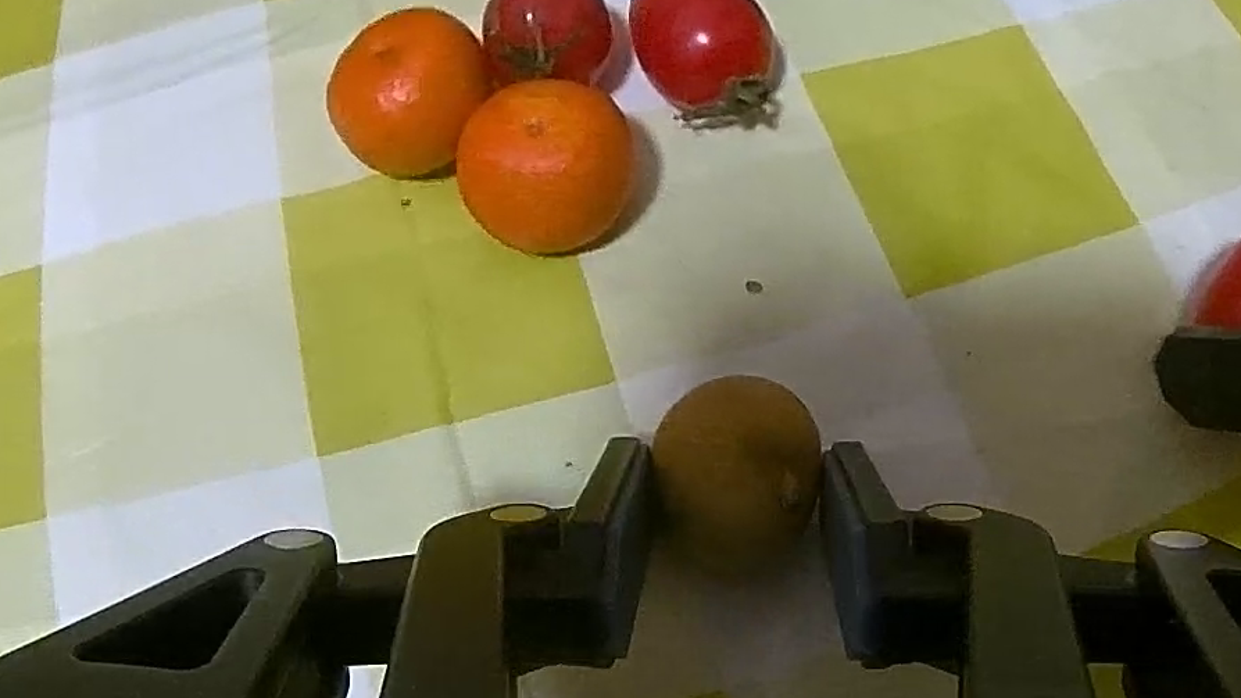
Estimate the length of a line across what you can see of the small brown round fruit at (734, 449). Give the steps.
True size ~ 2.9 cm
Endpoints: (716, 379), (766, 568)
Apparent size = sqrt((766 - 716)**2 + (568 - 379)**2) = 196 px
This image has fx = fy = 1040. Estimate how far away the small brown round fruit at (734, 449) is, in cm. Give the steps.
Depth = focal length * true size / apparent size = 1040 * 2.9 / 196 = 15.4 cm
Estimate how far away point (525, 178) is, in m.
0.18
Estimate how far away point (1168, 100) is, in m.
0.22
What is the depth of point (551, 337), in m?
0.18
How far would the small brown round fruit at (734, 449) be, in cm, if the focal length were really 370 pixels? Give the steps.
Depth = focal length * true size / apparent size = 370 * 2.9 / 196 = 5.5 cm
